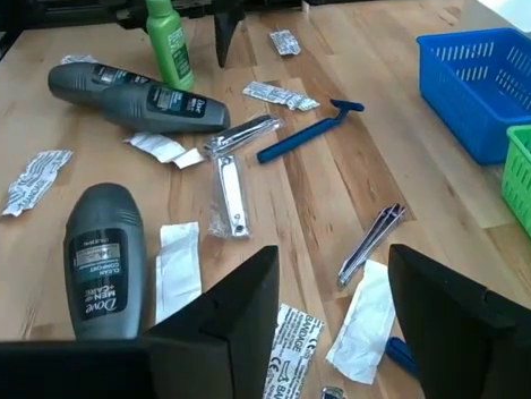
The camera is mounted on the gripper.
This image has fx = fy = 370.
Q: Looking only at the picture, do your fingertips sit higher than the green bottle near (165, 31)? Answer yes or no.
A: No.
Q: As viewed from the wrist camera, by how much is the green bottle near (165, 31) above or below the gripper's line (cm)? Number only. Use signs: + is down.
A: -8.0
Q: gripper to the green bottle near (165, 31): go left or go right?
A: left
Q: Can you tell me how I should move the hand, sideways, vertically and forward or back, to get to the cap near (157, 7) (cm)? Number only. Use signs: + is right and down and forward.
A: [-14.9, -10.0, 28.6]
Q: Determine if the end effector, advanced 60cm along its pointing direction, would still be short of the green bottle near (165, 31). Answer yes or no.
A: No.
